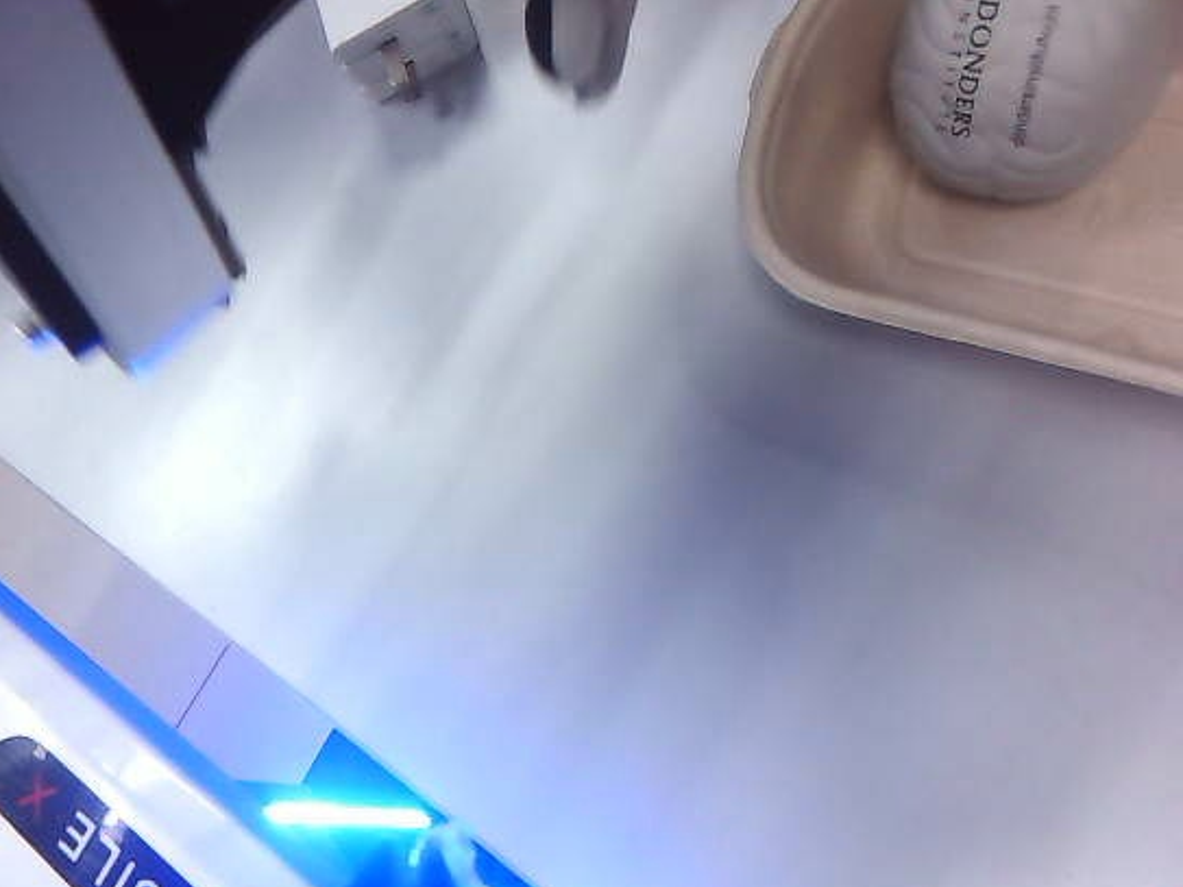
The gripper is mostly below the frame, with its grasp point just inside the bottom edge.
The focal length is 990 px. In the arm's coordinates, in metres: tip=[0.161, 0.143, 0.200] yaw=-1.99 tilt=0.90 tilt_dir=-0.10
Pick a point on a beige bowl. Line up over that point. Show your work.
Beige bowl: pixel (1068, 282)
Where the gripper would land: (726, 797)
Offset right in the picture ~ 0.093 m
Offset up in the picture ~ 0.128 m
Picture right, in the arm's axes = (cos(yaw), sin(yaw)) = (cos(-1.99), sin(-1.99)) = (-0.407, -0.913)
Picture up, in the arm's axes = (-sin(yaw), cos(yaw)) = (0.913, -0.407)
Move = offset right * picture right + offset up * picture up = 0.093 * (-0.407, -0.913) + 0.128 * (0.913, -0.407) = (0.079, -0.137) m
New position = tip + move = (0.161, 0.143) + (0.079, -0.137) = (0.240, 0.006) m
Length of the move = sqrt(0.079**2 + (-0.137)**2) = 0.158 m
Lined up already (within 0.02 m)? 0.158 >= 0.02, so no
